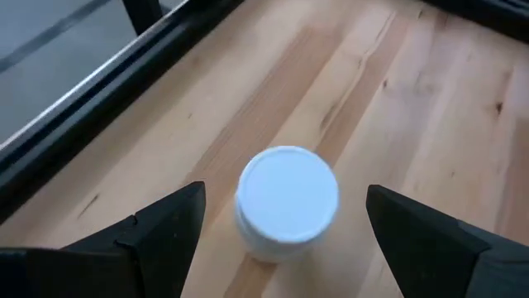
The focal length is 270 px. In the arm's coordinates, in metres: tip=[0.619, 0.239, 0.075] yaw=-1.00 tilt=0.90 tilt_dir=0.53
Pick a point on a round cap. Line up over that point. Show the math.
Round cap: pixel (287, 190)
Spot straight below the gripper: (291, 198)
Offset right in the image ≈ -0.004 m
Offset up in the image ≈ -0.004 m
Image right, in the arm's axes = (cos(yaw), sin(yaw)) = (cos(-1.00), sin(-1.00)) = (0.540, -0.841)
Image up, in the arm's axes = (-sin(yaw), cos(yaw)) = (0.841, 0.540)
Move = offset right · image right + offset up · image up = -0.004 · (0.540, -0.841) + (-0.004) · (0.841, 0.540) = (-0.006, 0.001) m
Goal = tip + move = (0.619, 0.239) + (-0.006, 0.001) = (0.613, 0.240) m
Length of the move = √((-0.006)² + 0.001²) = 0.006 m
Already lined up (within 0.02 m)? 0.006 < 0.02, so yes
